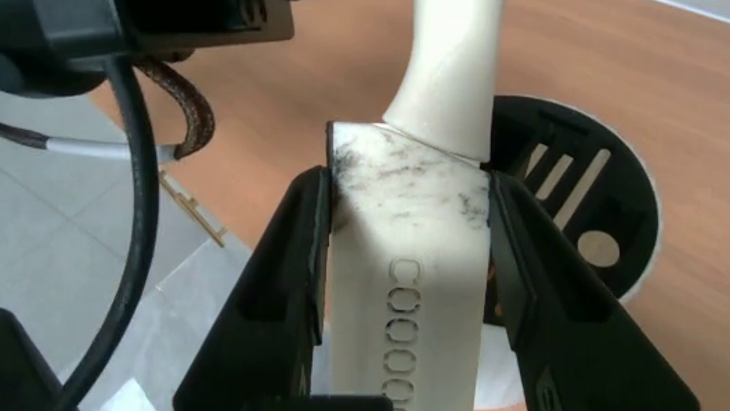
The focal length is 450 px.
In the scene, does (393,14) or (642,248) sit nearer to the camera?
(642,248)

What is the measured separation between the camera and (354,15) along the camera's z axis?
0.715 meters

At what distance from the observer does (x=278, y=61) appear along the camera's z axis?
68.5cm

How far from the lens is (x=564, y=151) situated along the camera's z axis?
0.823 feet

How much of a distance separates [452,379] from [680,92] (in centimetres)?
54.9

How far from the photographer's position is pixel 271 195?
0.537 meters

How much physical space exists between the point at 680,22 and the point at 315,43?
0.502m

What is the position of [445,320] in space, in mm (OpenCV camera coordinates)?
(24, 35, 136)

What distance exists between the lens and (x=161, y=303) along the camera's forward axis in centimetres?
149.3

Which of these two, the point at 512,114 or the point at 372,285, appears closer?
the point at 372,285

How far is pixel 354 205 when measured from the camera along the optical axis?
0.136 meters

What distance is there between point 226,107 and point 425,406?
58.4 centimetres

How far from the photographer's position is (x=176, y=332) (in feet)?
4.781

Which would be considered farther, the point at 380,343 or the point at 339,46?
the point at 339,46

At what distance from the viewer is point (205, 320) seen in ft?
4.739

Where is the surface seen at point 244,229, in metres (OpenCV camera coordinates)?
(-0.137, 0.027, 0.516)

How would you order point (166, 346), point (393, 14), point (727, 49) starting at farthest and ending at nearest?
point (166, 346) > point (393, 14) > point (727, 49)

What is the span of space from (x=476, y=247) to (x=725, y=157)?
0.483 metres

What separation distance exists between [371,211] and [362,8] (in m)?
0.669

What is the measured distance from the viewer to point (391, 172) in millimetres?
134

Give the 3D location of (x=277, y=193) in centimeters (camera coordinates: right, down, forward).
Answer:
(-10.4, -1.5, 53.8)

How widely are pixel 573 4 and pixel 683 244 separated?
397 millimetres

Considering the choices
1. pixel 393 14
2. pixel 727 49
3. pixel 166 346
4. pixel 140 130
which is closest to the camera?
pixel 140 130
